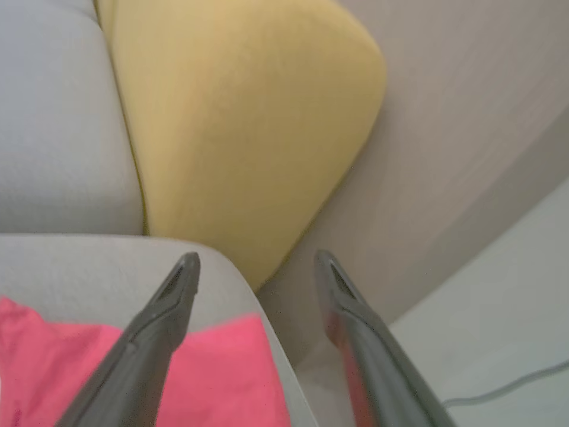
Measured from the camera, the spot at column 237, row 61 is 0.363 m away.
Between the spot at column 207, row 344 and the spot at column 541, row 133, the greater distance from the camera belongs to the spot at column 541, row 133.
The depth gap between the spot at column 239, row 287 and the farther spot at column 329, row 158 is 0.121 m.
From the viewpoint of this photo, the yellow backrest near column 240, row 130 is 0.395 m away.
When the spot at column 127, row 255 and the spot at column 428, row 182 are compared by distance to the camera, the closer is the spot at column 127, row 255.
